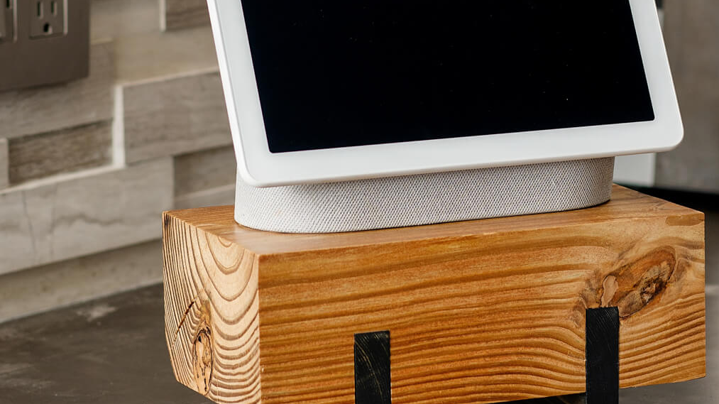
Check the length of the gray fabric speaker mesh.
About 20 cm.
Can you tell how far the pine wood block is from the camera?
That's 148 cm.
